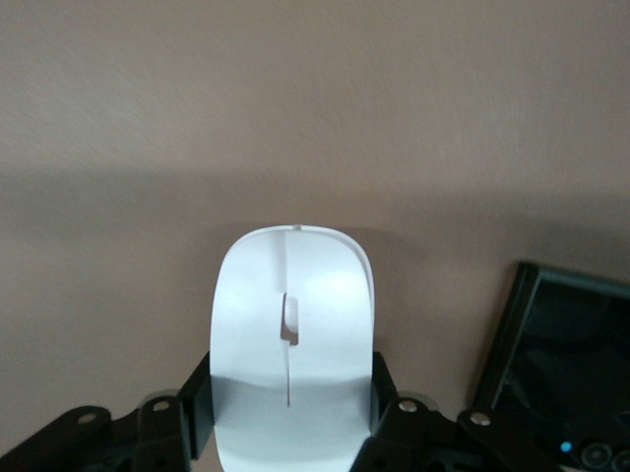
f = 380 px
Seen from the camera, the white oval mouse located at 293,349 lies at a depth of 0.13 metres.
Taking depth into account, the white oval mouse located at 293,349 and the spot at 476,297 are 0.09 metres apart.
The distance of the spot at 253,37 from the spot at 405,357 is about 0.15 metres.
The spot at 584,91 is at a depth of 0.15 metres.
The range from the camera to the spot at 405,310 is 0.17 metres.
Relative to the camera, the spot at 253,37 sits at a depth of 0.15 metres.
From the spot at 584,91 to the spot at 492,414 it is 0.13 metres.
